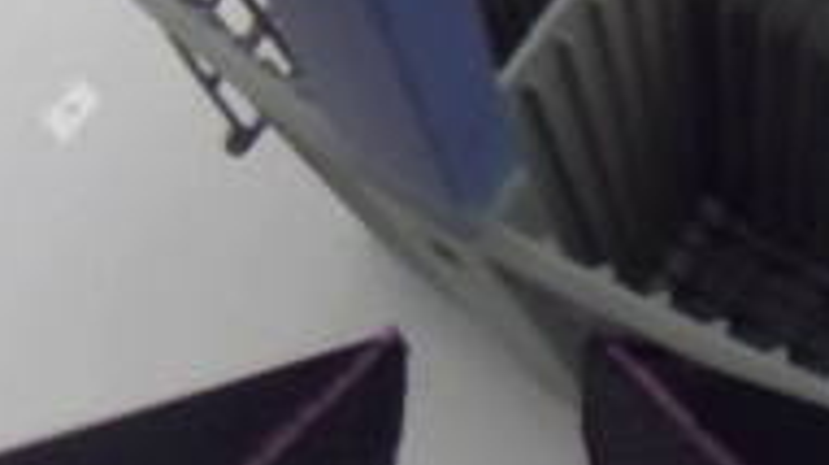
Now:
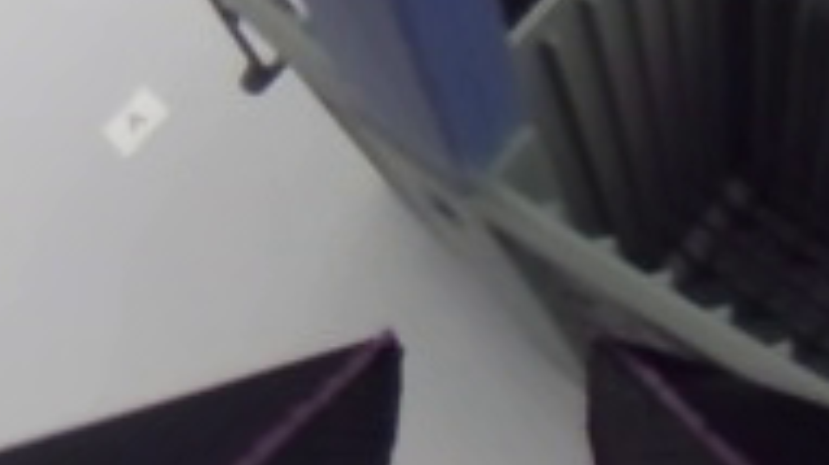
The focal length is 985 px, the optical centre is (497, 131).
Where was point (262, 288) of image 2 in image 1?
[179, 253]
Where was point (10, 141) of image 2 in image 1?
out of view
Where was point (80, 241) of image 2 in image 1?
[22, 219]
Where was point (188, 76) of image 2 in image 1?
[119, 67]
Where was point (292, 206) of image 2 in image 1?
[207, 178]
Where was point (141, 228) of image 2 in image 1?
[75, 205]
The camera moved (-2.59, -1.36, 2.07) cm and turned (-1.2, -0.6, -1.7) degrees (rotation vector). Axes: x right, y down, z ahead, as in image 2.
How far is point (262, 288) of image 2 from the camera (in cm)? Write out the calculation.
In image 1: (179, 253)
Lens distortion: too large to triangulate
Depth by eye: about 23.4 cm
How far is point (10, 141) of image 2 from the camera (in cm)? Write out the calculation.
In image 1: out of view, so can't triangulate
Depth by eye: about 27.5 cm
